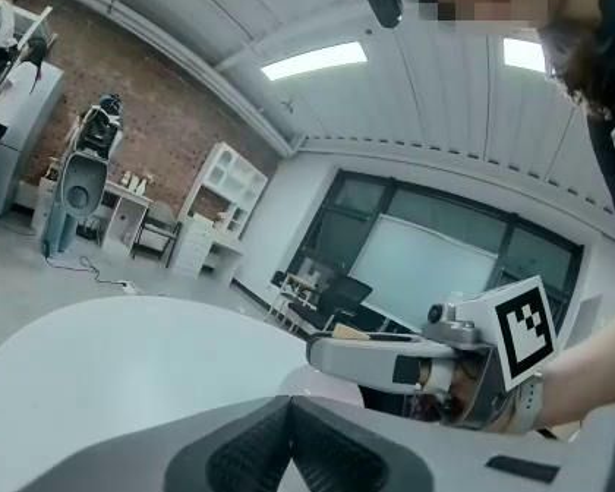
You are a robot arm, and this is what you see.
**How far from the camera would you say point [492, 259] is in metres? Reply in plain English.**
That's 2.29m.

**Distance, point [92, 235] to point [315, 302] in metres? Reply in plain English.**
Somewhere around 3.00m.

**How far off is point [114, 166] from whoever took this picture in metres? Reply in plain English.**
Point [114, 166] sits about 2.27m away.

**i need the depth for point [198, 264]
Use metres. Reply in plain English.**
Somewhere near 2.90m.

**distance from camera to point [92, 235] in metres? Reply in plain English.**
Around 2.12m.

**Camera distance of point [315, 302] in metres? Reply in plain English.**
Somewhere near 2.72m.

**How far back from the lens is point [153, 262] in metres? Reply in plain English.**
Estimated at 2.56m.

